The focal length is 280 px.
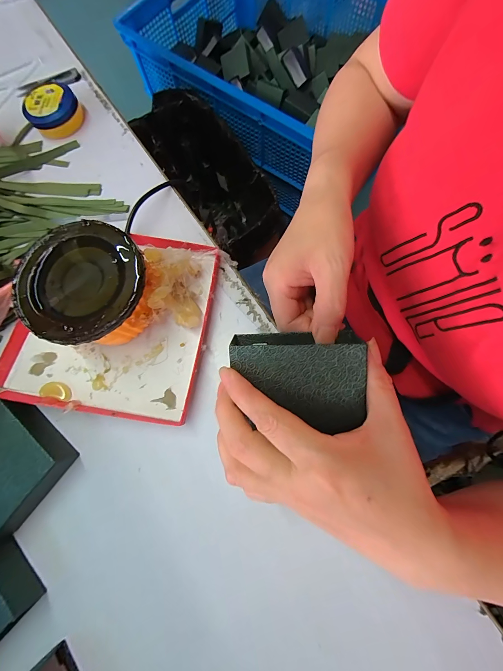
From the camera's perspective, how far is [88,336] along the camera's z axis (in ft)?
0.77

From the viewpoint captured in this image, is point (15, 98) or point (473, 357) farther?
point (15, 98)

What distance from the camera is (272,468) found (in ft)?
0.58

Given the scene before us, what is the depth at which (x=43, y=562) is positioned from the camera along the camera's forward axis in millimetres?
280

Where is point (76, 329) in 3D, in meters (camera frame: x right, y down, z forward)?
(-0.151, -0.007, 0.237)

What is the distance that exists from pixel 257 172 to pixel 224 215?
1.135 feet

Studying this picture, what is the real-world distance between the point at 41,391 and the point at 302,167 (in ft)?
2.55

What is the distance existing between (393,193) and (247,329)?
18.5 centimetres

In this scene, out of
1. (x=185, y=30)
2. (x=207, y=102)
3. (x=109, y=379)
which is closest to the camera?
(x=109, y=379)

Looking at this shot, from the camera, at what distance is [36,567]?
0.912 feet

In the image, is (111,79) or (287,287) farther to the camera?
(111,79)

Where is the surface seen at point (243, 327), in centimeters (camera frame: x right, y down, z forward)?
(-1.0, -1.1, 31.3)

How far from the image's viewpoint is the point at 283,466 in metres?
0.18

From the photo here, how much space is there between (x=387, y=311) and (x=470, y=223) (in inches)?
4.97

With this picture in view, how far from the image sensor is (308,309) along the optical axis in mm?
246

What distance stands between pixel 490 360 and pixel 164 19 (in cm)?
125.8

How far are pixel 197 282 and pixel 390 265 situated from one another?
20.0 cm

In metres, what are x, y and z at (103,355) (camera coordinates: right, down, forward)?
(-0.162, 0.020, 0.304)

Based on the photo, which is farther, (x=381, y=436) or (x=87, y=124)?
(x=87, y=124)

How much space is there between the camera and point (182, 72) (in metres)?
0.71

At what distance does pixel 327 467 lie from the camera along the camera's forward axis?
0.556ft

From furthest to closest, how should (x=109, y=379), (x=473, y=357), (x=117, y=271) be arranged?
1. (x=109, y=379)
2. (x=117, y=271)
3. (x=473, y=357)

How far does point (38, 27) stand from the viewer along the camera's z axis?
0.43 metres
